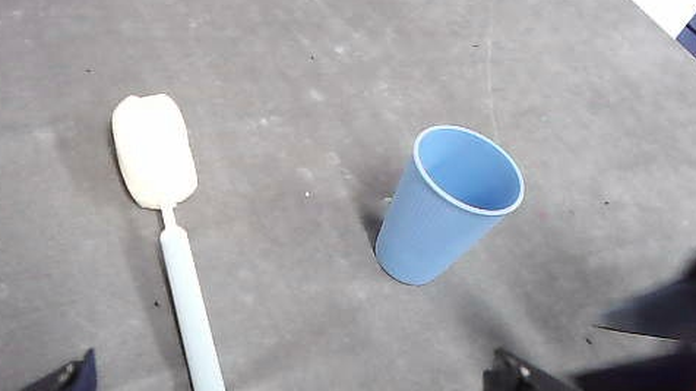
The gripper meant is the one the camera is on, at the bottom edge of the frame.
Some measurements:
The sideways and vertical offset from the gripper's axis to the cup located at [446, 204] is 3.9 inches to the right and 2.3 inches down.
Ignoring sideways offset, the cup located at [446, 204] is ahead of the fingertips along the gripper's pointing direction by 11.7 inches.
